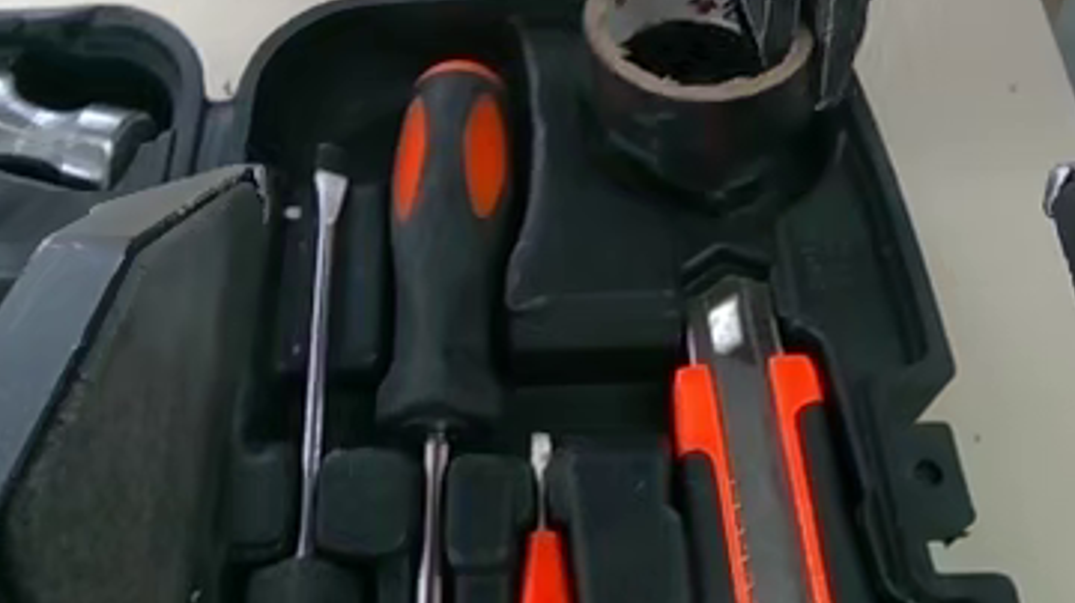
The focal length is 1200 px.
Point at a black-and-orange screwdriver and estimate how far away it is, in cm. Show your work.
Pixel: (751, 395)
Opposite edges: (696, 560), (823, 544)
Size in pixels = sqrt((823 - 696)**2 + (560 - 544)**2) = 128 px
Actual size ~ 2.2 cm
Depth = focal length * actual size / size in pixels = 1200 * 2.2 / 128 = 20.6 cm
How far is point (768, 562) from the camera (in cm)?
19.8
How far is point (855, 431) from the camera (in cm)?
21.0
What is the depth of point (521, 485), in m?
0.207
